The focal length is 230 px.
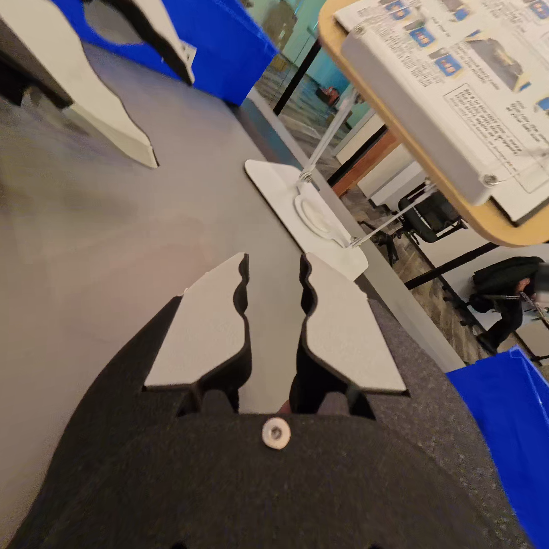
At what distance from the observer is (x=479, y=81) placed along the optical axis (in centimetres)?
23.8

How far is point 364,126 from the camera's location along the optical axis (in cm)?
350.0

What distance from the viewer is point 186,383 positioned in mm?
62

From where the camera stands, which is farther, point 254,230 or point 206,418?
point 254,230

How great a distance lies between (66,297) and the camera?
12.5 centimetres

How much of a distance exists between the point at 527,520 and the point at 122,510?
0.257 meters

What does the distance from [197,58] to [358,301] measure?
16.11 inches

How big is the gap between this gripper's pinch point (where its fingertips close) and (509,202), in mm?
236

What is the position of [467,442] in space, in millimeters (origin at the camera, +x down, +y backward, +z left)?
(38, -52, -44)

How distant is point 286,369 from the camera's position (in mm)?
188

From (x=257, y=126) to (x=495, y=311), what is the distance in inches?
178.99

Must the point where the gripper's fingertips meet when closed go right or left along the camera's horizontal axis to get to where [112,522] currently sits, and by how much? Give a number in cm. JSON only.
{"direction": "left", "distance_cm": 2.7}

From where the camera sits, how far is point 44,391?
0.338ft

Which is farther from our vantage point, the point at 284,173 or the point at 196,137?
the point at 284,173

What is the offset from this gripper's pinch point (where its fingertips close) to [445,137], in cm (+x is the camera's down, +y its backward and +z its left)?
(-11.3, -6.5, -15.4)

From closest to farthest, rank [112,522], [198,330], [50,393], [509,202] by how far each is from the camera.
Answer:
[112,522] < [198,330] < [50,393] < [509,202]

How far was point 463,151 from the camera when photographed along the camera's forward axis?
203mm

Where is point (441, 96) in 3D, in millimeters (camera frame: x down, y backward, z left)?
(-179, -232, -168)

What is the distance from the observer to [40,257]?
0.418 feet

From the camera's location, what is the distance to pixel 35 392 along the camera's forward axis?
10.1 cm

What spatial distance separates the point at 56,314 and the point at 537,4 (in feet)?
1.746

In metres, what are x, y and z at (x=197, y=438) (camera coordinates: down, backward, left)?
(0.034, -0.048, 0.016)

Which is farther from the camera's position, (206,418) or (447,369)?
(447,369)

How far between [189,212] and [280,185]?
18.1cm

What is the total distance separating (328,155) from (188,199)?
400.2 centimetres

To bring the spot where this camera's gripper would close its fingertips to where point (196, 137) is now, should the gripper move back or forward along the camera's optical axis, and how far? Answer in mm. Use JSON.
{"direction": "forward", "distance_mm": 144}

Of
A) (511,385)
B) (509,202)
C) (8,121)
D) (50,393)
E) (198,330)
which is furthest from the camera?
(511,385)
